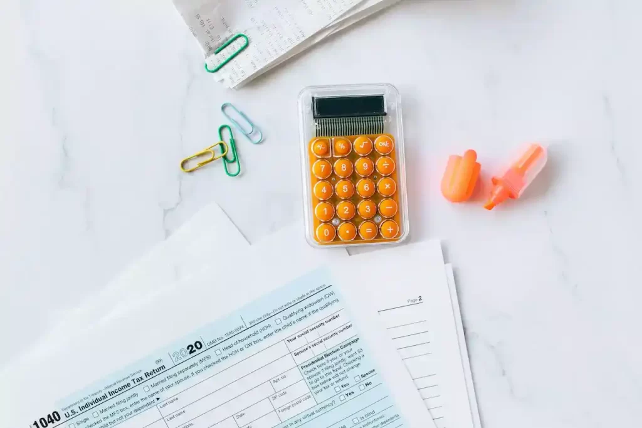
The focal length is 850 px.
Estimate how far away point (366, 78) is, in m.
0.482
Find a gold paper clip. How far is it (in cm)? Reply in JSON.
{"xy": [205, 155], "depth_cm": 48.0}
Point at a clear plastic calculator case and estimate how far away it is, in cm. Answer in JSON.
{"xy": [352, 164], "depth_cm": 47.7}
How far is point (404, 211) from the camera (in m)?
0.479
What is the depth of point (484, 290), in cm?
48.4
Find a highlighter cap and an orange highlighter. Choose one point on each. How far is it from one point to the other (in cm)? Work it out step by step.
Highlighter cap: at (460, 177), depth ≈ 46.8 cm
Orange highlighter: at (517, 176), depth ≈ 47.2 cm
Offset in the image plane ≈ 3.2 cm
Depth offset = 47.2 - 46.8 = 0.4 cm
Total distance = sqrt(offset in the image plane^2 + depth offset^2) = sqrt(3.2^2 + 0.4^2) = 3.2 cm
